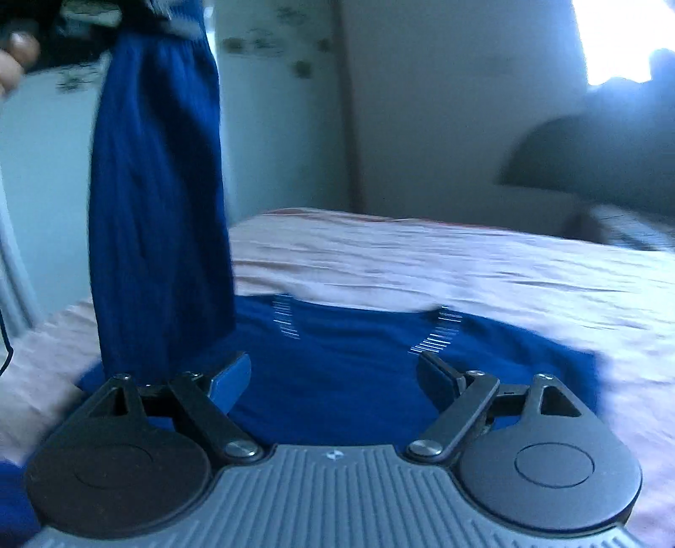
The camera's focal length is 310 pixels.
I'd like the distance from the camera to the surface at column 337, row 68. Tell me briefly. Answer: Roughly 1278 mm from the viewpoint.
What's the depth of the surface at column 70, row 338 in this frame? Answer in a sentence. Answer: It's 320 mm away.
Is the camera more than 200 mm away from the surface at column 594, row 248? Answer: yes
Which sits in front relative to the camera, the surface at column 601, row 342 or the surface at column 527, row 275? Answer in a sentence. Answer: It looks like the surface at column 601, row 342 is nearer.
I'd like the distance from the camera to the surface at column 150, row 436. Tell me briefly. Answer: Around 54 mm.
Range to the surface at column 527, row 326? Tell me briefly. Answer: 281 mm from the camera.
